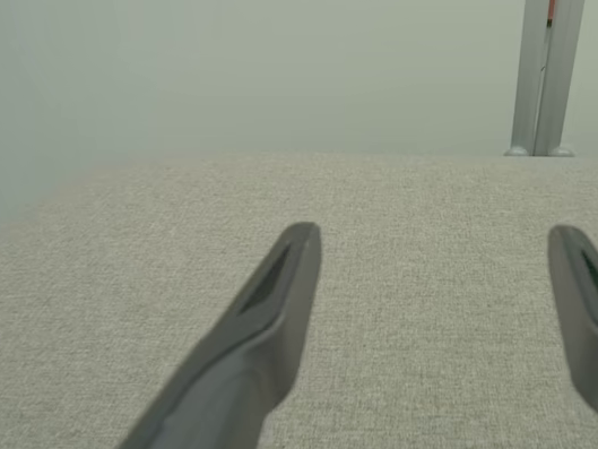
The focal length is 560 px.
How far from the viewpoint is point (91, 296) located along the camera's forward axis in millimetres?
338

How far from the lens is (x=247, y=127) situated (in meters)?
0.82

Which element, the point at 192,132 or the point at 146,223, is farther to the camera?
the point at 192,132

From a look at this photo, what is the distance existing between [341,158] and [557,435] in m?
0.30

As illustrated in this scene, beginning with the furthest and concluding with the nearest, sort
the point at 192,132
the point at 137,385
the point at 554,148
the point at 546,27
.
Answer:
the point at 192,132, the point at 554,148, the point at 546,27, the point at 137,385

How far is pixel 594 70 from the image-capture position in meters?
0.69

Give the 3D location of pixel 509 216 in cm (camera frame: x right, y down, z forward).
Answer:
(14.1, -0.6, 35.1)

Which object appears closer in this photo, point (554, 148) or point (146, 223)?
point (146, 223)

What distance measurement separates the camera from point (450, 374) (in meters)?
0.25

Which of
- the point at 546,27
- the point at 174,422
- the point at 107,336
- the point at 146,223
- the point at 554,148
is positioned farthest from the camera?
the point at 554,148

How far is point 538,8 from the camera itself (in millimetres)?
660

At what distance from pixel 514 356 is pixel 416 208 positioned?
0.482ft

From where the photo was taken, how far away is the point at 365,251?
13.20 inches

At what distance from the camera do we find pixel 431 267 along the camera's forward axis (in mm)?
312

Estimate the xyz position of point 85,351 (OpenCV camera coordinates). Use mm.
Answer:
(-103, 62, 300)

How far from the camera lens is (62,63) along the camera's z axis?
0.81 m

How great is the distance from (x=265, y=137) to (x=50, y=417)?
59.4cm

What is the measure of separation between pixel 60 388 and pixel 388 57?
58.5 centimetres

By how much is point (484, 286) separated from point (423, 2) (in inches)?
20.04

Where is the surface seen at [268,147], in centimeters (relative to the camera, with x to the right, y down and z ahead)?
(-4.0, -11.3, 82.8)

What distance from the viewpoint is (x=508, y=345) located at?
10.00 inches

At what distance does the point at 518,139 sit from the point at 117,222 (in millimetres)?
571
